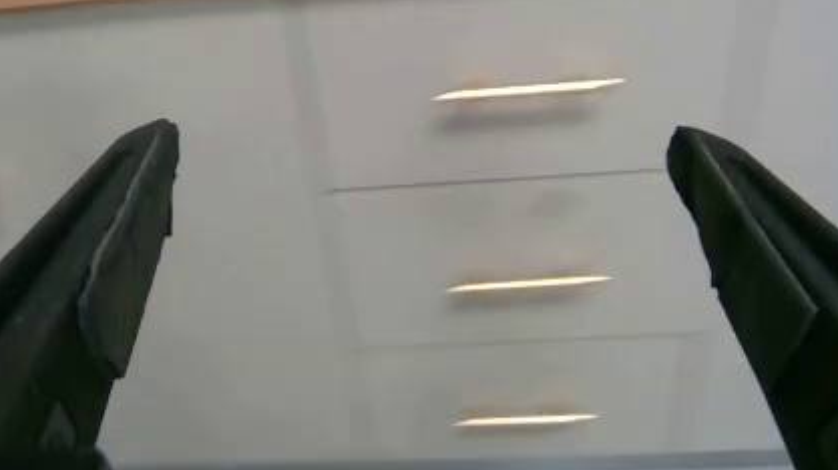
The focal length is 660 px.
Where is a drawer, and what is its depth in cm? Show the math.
Pixel: (527, 31)
Edge pixels: (318, 87), (727, 60)
Apparent size = sqrt((727 - 318)^2 + (87 - 60)^2) = 410 px
Real size ≈ 37.4 cm
Depth = focal length * real size / apparent size = 660 * 37.4 / 410 = 60.2 cm
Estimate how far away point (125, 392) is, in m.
0.834
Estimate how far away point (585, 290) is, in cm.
73.0
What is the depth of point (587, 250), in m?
0.702
